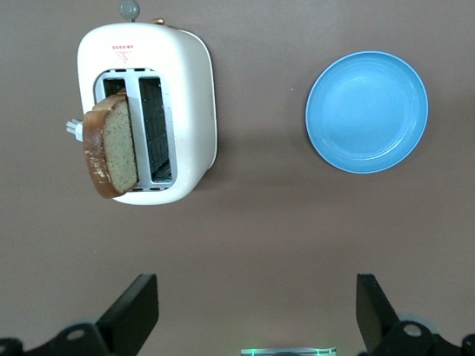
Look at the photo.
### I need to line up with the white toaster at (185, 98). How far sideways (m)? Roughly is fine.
Left: 0.10 metres

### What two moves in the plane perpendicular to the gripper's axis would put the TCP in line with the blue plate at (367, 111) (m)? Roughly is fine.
Right: 0.16 metres, then up: 0.10 metres

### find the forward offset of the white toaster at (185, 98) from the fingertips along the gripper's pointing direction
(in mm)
249 millimetres

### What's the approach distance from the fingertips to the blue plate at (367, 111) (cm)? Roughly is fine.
41 centimetres

